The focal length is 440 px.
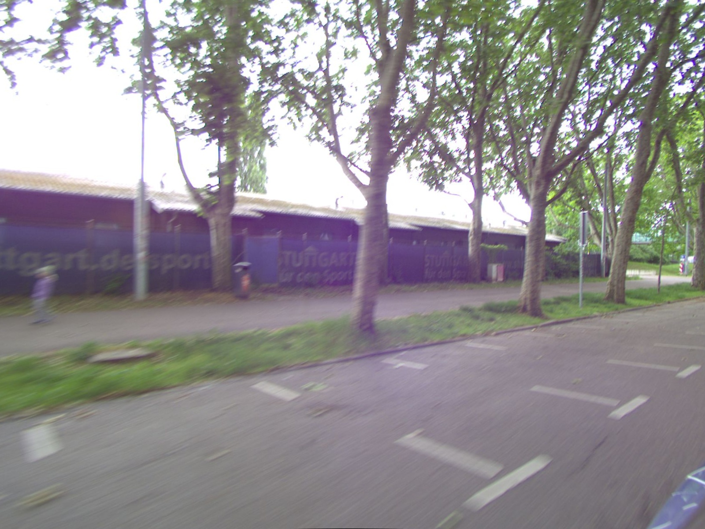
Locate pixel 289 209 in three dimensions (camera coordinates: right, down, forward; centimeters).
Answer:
(-337, -285, 2328)

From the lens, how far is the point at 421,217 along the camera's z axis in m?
32.2

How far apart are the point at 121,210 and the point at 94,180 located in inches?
117

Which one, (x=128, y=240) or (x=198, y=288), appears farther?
(x=198, y=288)

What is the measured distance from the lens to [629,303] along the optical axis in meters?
17.7

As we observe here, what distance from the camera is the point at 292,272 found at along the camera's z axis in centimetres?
1750

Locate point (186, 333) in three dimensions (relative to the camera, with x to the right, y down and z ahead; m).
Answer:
(-3.18, 1.28, 8.39)

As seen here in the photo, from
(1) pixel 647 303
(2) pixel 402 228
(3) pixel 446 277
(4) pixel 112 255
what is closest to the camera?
(4) pixel 112 255

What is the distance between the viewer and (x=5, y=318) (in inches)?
366

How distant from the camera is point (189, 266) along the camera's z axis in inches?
584

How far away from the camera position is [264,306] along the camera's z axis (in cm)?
1259

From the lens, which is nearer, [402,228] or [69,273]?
[69,273]

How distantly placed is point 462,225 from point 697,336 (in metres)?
24.4

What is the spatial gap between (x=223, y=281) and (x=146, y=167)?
4.04 metres

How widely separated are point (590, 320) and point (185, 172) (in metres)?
13.5

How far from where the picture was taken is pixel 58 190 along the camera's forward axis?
16121 mm

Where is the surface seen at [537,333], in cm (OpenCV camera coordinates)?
(445, 159, 1055)

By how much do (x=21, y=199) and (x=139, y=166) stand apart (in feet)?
22.3

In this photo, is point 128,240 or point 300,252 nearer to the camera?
point 128,240

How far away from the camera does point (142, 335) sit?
815cm

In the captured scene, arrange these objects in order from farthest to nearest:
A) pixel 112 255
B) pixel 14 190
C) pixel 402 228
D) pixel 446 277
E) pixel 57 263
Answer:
pixel 402 228
pixel 446 277
pixel 14 190
pixel 112 255
pixel 57 263

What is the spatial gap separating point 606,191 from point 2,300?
1609 inches

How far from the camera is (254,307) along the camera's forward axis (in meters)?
12.3
